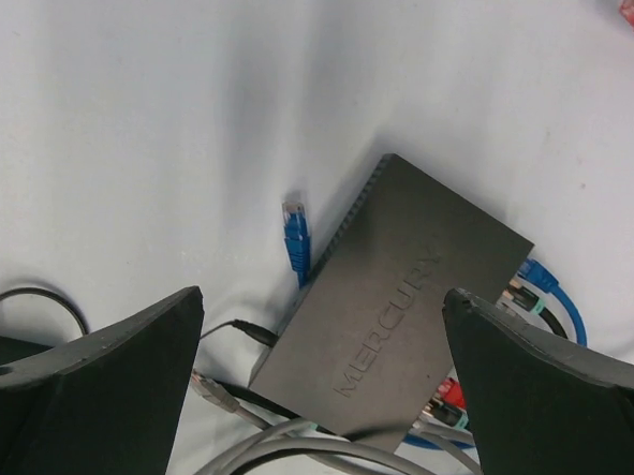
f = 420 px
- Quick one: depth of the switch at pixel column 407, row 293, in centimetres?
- 23.7 centimetres.
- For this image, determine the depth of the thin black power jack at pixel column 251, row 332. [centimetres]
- 24.4 centimetres.
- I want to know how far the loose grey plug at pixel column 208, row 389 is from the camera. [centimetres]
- 26.1 centimetres.
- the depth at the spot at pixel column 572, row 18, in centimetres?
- 23.3 centimetres.
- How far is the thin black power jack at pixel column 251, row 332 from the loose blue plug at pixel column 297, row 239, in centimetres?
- 6.1 centimetres.
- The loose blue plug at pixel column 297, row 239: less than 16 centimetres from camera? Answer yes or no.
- No.
